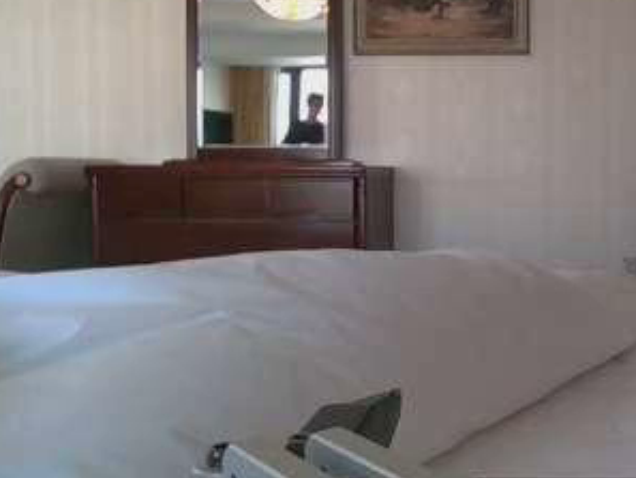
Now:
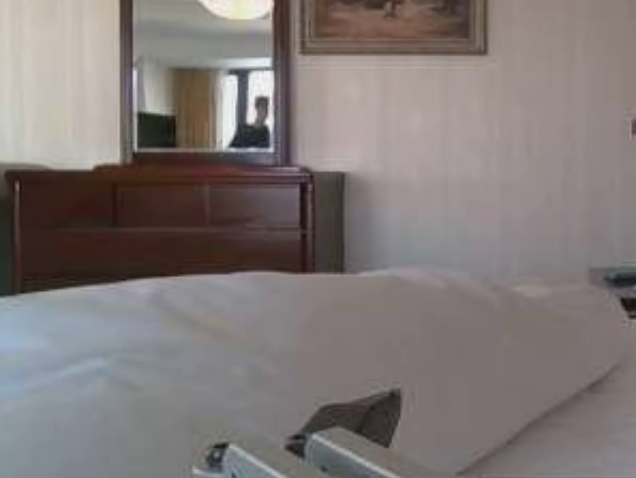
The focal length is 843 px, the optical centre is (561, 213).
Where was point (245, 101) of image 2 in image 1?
[297, 98]
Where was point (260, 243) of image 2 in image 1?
[316, 233]
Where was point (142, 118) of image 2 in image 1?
[205, 116]
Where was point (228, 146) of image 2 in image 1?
[282, 142]
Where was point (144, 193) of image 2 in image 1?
[210, 187]
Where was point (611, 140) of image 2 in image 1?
out of view
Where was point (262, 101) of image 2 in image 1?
[315, 99]
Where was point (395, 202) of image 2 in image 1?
[442, 195]
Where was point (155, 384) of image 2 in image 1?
[264, 332]
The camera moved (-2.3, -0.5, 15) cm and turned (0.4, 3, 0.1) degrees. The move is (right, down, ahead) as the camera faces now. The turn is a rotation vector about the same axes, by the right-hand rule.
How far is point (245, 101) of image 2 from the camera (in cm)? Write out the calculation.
In image 1: (297, 98)
Lens distortion: small
Without the rotation = (297, 98) rotated by (-0.4, -3, -0.1) degrees = (248, 102)
Shift in x = 248 − 245 = 3 px, too small to triangulate
Estimated depth ≈ 349.2 cm
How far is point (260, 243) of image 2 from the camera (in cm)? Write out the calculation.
In image 1: (316, 233)
Lens distortion: small
Without the rotation = (316, 233) rotated by (-0.4, -3, -0.1) degrees = (267, 240)
Shift in x = 267 − 260 = 7 px, too small to triangulate
Estimated depth ≈ 308.6 cm
